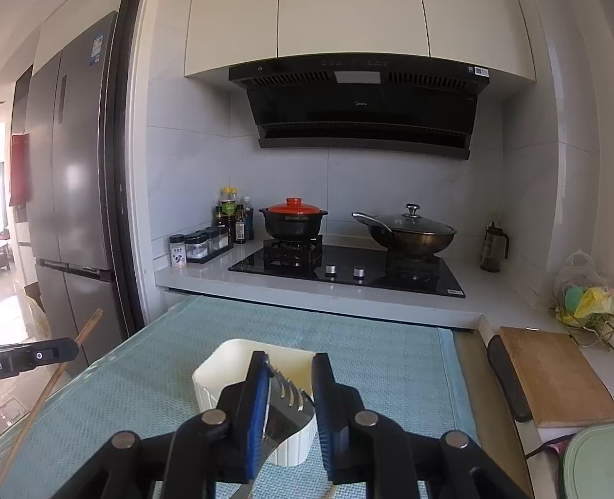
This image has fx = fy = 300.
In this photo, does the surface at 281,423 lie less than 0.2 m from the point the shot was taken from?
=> yes
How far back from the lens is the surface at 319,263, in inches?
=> 40.9 in
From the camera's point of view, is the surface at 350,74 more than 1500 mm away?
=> no
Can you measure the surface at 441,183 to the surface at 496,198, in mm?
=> 268 mm
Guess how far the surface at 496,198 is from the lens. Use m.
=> 1.098 m
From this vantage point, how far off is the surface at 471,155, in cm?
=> 109.8 cm
